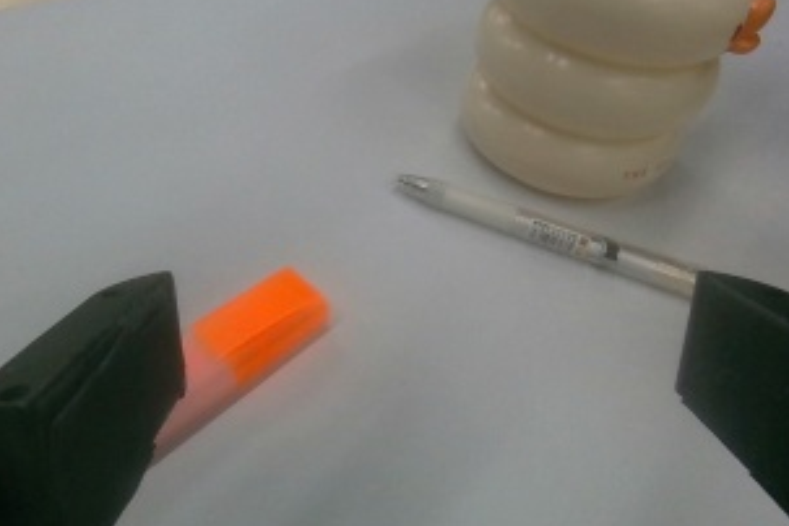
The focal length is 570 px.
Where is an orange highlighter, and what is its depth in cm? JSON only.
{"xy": [243, 339], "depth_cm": 17.3}
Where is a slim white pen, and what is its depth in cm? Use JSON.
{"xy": [631, 261], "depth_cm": 22.2}
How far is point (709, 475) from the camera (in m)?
0.17
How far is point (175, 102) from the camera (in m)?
0.27
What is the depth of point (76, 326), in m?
0.07
